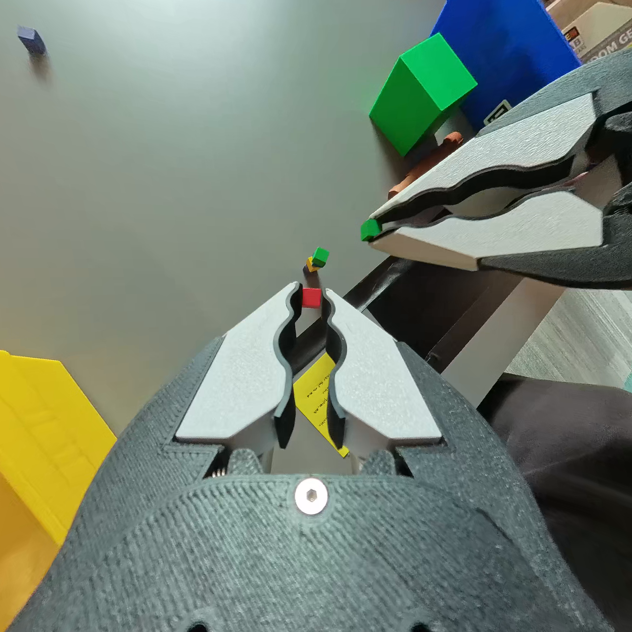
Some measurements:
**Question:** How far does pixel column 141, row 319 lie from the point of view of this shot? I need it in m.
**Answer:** 0.207

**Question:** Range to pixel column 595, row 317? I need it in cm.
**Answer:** 142.4

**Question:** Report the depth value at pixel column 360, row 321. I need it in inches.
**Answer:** 4.2

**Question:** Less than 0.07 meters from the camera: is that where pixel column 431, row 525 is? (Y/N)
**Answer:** Y.

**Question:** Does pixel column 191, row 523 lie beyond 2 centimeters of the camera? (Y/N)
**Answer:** Y.

